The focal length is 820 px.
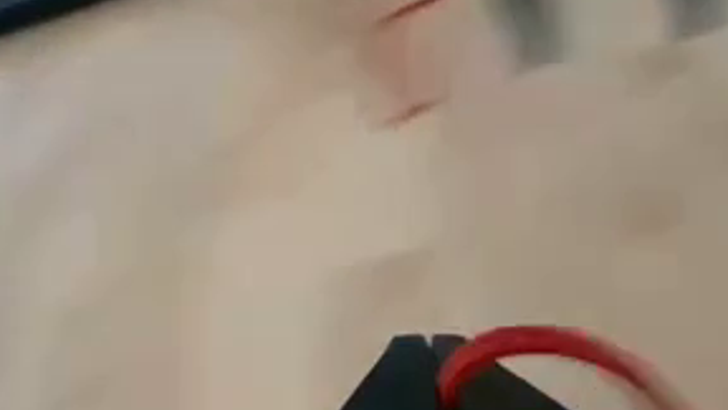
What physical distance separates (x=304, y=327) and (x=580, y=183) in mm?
120

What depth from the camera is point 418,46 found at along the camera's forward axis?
409mm

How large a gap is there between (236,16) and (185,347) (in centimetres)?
23.1

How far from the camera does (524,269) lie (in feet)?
0.978

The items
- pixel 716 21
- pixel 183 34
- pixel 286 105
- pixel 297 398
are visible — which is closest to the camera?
pixel 297 398

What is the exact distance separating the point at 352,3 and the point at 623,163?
19.5 cm

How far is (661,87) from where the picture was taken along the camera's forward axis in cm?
34.2

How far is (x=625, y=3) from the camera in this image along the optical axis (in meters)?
0.385

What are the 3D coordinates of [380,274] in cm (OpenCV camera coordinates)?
(0.6, 2.7, 31.6)

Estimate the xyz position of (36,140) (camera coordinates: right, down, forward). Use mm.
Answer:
(-181, -35, 453)

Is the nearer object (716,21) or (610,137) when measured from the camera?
(610,137)

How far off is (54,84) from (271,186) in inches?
7.71

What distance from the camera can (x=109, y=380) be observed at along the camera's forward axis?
0.318 metres

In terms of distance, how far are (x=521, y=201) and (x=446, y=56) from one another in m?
0.105

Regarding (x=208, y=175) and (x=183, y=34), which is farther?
(x=183, y=34)

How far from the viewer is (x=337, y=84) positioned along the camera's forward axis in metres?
0.406

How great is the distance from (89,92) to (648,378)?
1.143 feet

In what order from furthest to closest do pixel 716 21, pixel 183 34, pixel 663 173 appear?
pixel 183 34
pixel 716 21
pixel 663 173

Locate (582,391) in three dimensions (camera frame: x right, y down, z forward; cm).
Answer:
(6.9, 5.9, 25.8)

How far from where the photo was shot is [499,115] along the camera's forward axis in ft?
1.175

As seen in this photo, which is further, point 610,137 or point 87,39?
point 87,39

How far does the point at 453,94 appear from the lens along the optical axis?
37.7 cm

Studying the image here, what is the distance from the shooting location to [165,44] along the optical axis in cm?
48.1
